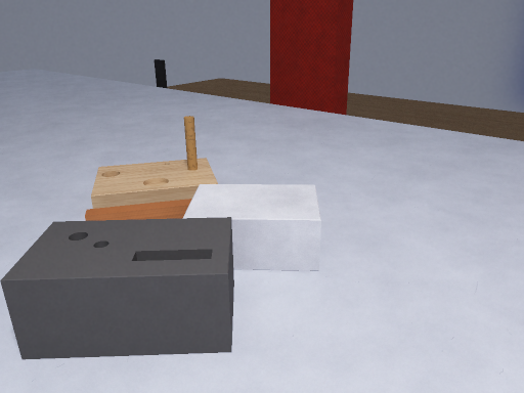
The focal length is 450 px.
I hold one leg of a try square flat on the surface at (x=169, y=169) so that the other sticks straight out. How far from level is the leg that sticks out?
Around 90°
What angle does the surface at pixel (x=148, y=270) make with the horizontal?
Around 1°
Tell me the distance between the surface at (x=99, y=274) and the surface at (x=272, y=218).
Around 14 cm
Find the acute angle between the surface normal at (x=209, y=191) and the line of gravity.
Around 0°
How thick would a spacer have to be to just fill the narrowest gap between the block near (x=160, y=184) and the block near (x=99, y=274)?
Around 14 cm
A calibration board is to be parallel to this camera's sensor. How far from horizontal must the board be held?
Around 67°
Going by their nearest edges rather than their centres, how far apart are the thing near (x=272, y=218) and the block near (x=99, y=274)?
Around 2 cm
